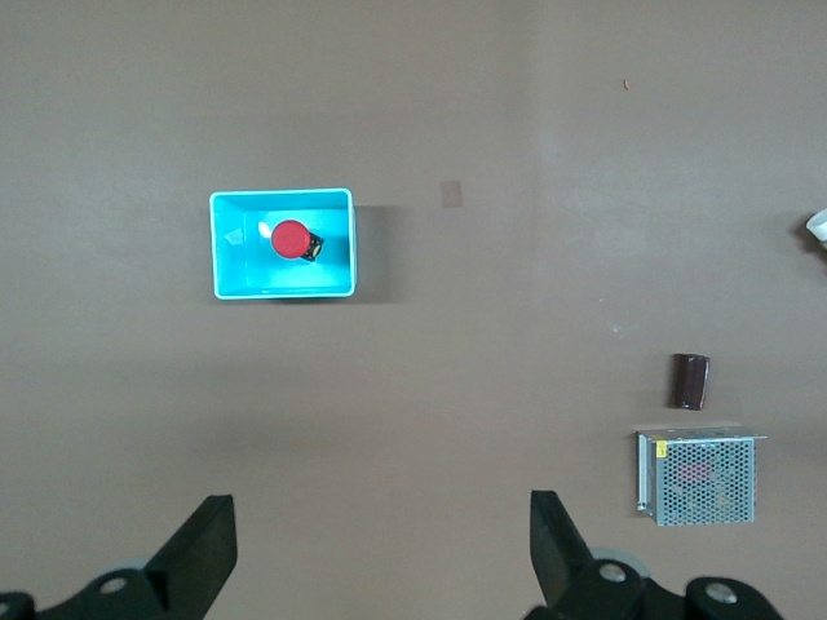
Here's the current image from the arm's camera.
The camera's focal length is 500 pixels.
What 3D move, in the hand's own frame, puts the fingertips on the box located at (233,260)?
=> The gripper should go 19.2 centimeters to the left, 8.9 centimeters up and 39.1 centimeters forward.
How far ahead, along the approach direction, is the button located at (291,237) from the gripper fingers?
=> Roughly 34.4 centimeters.
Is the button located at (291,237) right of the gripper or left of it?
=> I'd say left.
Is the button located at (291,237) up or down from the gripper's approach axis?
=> Shift up.
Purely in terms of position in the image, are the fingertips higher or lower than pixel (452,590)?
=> In the image, the fingertips appear higher than pixel (452,590).
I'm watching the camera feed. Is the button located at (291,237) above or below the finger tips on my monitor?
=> In the picture, the button located at (291,237) is above the finger tips.
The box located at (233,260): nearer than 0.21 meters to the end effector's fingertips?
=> no
